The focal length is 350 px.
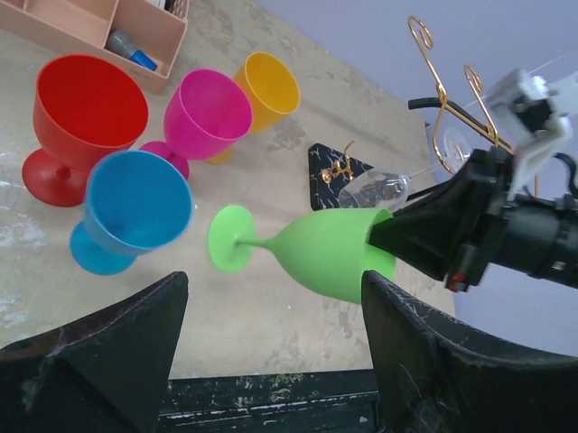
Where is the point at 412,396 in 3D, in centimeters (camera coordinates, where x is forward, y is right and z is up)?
(8.8, 3.0, -4.5)

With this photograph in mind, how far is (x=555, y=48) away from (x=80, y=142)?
41.12 inches

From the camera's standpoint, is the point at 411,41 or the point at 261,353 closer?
the point at 261,353

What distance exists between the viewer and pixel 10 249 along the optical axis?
354 millimetres

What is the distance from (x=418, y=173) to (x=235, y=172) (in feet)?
1.893

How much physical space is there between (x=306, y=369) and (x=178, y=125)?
0.403 m

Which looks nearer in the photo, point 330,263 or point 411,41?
point 330,263

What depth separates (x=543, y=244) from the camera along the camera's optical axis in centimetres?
23.6

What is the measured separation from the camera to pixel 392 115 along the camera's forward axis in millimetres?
951

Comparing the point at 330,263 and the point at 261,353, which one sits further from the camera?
the point at 261,353

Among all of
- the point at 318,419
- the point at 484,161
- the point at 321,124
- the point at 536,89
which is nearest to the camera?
the point at 536,89

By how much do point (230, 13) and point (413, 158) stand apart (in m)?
0.581

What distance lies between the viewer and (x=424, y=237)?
0.948ft

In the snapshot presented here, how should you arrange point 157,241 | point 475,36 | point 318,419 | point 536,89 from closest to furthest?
point 536,89
point 157,241
point 318,419
point 475,36

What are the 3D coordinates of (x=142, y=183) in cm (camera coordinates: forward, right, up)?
(30.4, -13.2, 3.1)

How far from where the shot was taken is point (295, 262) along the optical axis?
29.9 cm

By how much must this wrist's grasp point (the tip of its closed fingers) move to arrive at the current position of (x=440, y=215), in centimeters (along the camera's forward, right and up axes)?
(12.1, 12.1, 2.8)

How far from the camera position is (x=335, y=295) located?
0.290 metres

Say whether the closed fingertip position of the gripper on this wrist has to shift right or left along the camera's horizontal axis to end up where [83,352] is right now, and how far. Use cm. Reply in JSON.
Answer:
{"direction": "left", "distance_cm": 3.6}

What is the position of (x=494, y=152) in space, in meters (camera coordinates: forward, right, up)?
(0.263, 0.152, 0.051)

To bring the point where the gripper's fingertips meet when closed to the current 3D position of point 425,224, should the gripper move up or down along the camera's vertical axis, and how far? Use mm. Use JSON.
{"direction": "up", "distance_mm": 21}

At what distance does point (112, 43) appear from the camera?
459 mm

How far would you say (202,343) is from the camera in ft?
1.485

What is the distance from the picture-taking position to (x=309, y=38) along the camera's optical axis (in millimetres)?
802

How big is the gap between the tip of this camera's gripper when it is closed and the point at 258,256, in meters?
0.402

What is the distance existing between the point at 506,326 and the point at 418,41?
26.43 inches

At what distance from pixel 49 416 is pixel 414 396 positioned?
3.09 inches
